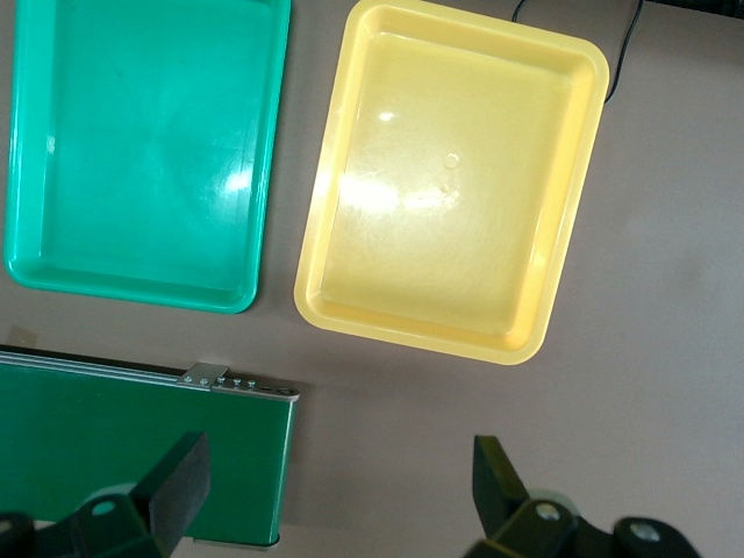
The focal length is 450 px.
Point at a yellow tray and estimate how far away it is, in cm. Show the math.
Pixel: (463, 115)
Opposite edges: (321, 153), (575, 208)
Span in pixels = sqrt((575 - 321)**2 + (208 - 153)**2) = 260 px
Real span ~ 26.2 cm
Depth = focal length * real span / span in pixels = 450 * 26.2 / 260 = 45.3 cm
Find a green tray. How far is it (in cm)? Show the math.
Pixel: (145, 99)
Opposite edges: (11, 144), (271, 157)
Span in pixels = sqrt((271 - 11)**2 + (157 - 144)**2) = 260 px
Real span ~ 25.3 cm
Depth = focal length * real span / span in pixels = 450 * 25.3 / 260 = 43.8 cm
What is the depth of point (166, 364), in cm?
48.8
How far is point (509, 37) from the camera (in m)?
0.434
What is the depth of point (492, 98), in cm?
46.7
